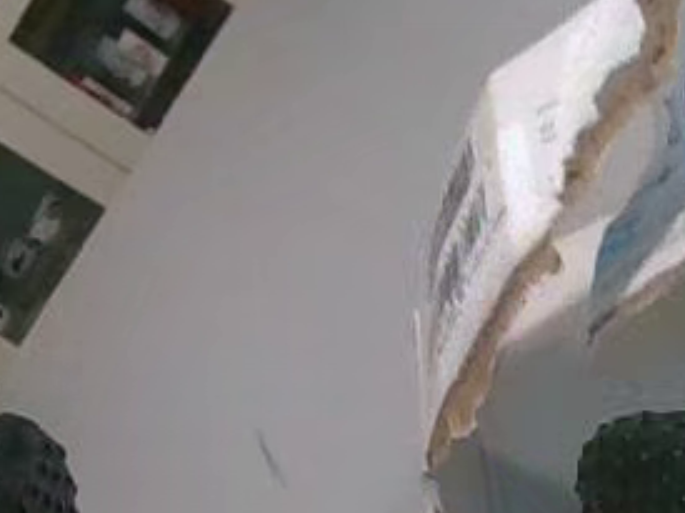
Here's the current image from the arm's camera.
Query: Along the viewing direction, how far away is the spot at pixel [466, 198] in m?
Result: 0.167 m.
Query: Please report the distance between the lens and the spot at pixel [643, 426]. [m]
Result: 0.098 m.
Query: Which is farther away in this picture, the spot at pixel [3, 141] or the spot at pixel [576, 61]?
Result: The spot at pixel [3, 141].
